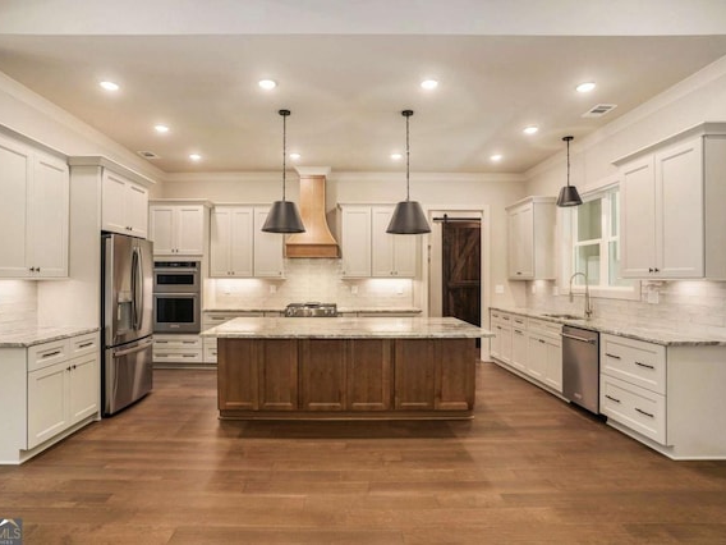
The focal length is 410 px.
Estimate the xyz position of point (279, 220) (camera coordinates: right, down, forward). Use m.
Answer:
(-0.80, -0.49, 3.83)

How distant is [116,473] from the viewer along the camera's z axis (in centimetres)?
276

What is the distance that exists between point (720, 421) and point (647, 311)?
116cm

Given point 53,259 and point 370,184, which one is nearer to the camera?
point 53,259

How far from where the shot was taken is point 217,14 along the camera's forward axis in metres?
2.78

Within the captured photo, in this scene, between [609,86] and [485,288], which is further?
[485,288]

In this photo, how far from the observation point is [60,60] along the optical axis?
3.07 meters

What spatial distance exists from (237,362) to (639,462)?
3318 mm

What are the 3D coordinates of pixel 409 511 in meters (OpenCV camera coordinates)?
(0.27, 1.38, 2.36)

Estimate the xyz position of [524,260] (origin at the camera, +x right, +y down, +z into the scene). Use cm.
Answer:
(232, -17, 591)

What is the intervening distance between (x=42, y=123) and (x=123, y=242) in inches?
52.2

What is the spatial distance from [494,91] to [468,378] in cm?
260

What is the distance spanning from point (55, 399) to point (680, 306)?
209 inches

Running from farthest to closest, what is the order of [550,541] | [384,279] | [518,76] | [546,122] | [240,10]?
[384,279] > [546,122] > [518,76] > [240,10] > [550,541]

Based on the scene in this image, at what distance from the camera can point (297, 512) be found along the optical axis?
234 cm

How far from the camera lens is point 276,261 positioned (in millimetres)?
6109

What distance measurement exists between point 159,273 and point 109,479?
12.2 ft

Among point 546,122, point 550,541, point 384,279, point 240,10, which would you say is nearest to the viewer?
point 550,541

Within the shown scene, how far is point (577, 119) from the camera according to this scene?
4.40 m

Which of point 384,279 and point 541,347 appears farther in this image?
point 384,279

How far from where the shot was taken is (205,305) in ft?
20.1

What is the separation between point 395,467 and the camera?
9.52ft

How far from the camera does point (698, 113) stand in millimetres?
3484
